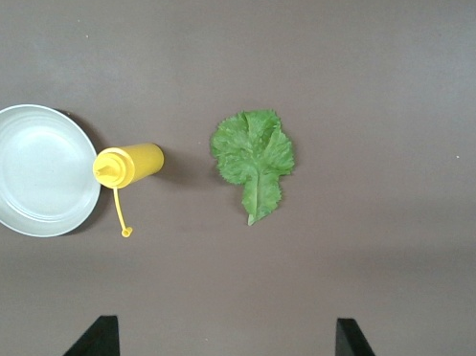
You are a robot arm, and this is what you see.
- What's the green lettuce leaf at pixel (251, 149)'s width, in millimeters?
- roughly 108 mm
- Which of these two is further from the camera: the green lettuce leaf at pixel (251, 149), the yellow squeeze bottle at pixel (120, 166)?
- the green lettuce leaf
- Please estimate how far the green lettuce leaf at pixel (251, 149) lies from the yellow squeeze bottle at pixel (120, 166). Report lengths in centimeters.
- roughly 19.4 cm
